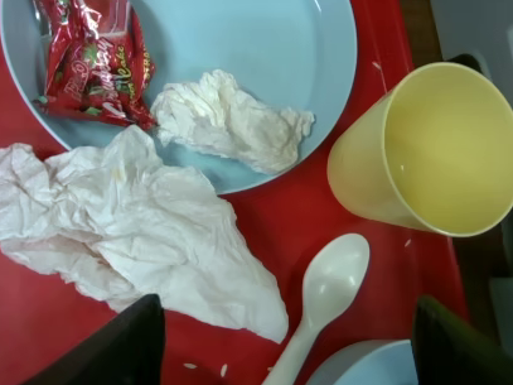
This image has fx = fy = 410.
Q1. If a curtain were drawn across the photo starting from the left edge, would the white tissue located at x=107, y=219 be hidden before the centre is?
A1. yes

Q2. Is 'go right' good advice for getting the gripper to the white tissue, judging by the camera view?
A2. no

